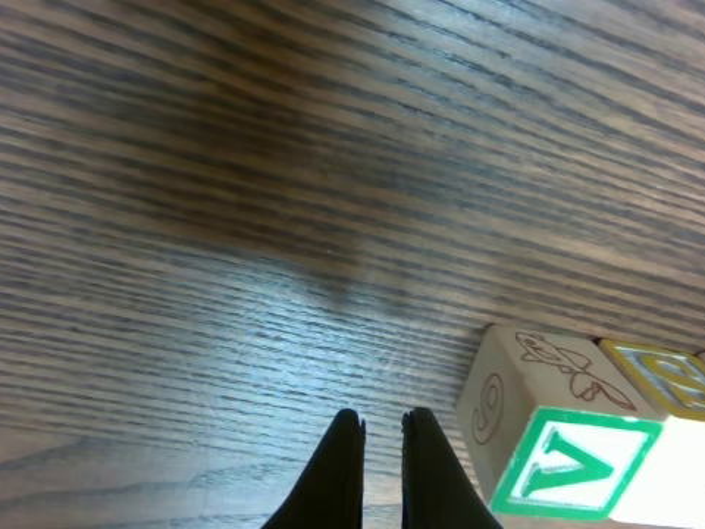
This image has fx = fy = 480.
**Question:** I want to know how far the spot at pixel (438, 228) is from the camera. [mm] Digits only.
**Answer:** 105

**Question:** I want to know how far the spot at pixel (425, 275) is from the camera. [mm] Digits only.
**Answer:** 110

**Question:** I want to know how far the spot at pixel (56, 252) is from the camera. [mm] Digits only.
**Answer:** 103

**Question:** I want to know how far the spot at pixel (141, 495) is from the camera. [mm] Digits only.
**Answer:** 134

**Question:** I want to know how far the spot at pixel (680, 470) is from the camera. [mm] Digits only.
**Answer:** 98

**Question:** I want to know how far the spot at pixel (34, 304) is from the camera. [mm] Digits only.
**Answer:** 108

